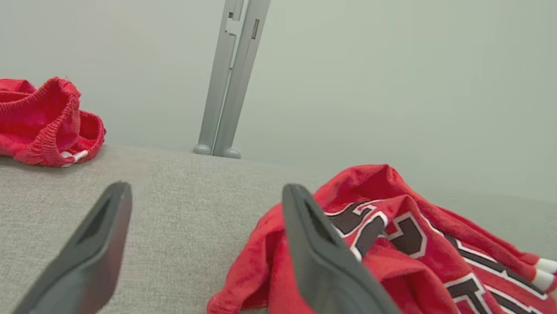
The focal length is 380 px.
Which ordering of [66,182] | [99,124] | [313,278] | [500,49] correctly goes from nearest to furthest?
[313,278] < [66,182] < [99,124] < [500,49]

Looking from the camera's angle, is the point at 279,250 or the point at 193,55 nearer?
the point at 279,250

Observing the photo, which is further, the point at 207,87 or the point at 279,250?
the point at 207,87

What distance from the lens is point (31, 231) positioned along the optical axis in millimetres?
252

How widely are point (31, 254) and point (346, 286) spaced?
0.247m

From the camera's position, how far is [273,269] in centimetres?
24.2

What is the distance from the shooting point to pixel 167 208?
1.073 feet

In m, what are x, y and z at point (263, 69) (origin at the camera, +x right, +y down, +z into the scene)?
(-0.028, -0.168, 0.735)

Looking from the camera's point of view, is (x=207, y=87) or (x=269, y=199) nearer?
(x=269, y=199)

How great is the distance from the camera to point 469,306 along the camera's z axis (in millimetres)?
225

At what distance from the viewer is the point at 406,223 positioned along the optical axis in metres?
0.236

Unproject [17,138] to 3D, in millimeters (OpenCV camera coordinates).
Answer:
(-242, -20, 314)

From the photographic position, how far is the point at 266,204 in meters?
0.384

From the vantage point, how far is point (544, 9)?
83.1 centimetres

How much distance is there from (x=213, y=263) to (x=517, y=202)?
500 millimetres

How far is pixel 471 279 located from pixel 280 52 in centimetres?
57.7

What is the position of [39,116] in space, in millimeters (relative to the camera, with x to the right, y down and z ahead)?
(-218, -39, 314)

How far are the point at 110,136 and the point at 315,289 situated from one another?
2.356ft

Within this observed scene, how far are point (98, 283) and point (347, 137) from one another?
0.803 m

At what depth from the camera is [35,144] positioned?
30.7 centimetres

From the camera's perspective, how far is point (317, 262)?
0.266 ft

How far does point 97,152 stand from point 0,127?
100 mm

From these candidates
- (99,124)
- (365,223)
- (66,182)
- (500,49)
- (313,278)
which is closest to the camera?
(313,278)
